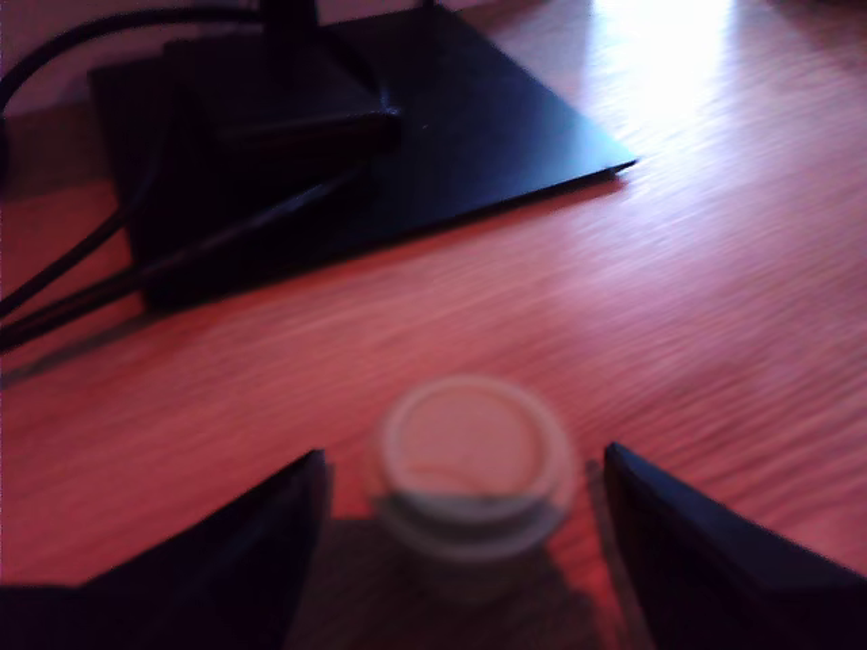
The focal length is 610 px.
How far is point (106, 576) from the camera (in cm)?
8.5
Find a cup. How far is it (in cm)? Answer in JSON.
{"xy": [470, 463], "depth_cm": 10.3}
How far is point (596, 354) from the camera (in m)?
0.174
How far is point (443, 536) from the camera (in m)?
0.097
